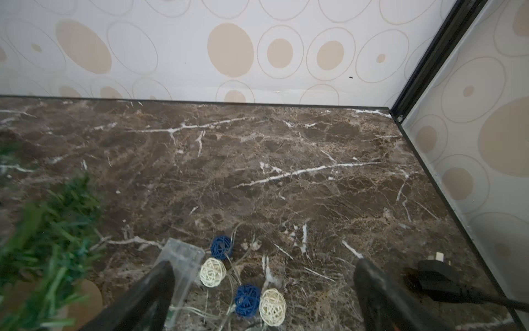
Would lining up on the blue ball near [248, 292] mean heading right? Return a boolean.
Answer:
false
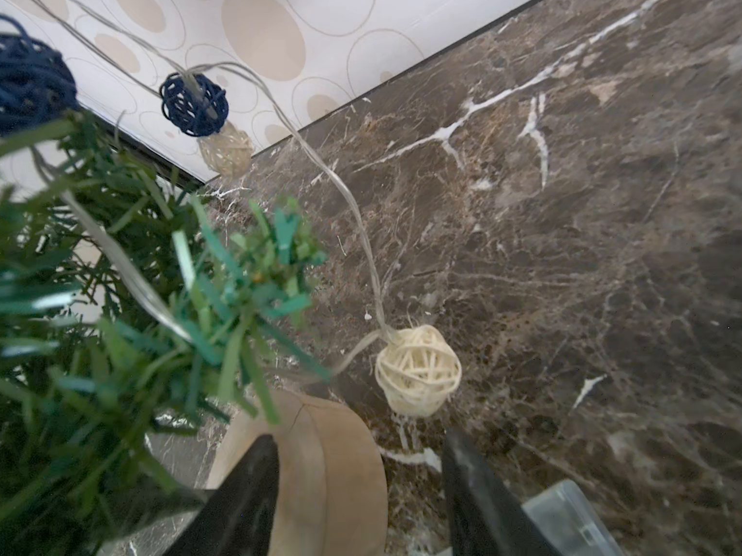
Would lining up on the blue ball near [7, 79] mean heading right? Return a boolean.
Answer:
false
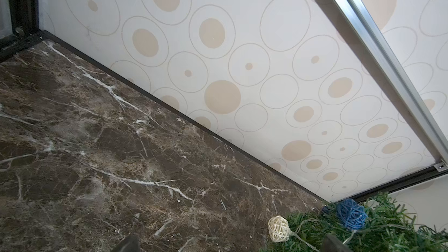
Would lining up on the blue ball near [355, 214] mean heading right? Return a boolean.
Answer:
true
